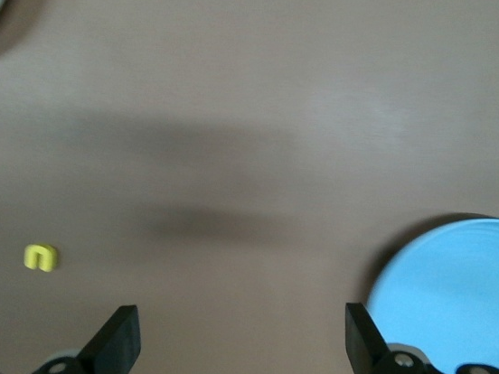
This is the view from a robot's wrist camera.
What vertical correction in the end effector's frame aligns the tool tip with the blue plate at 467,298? 70 mm down
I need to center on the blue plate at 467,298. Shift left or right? right
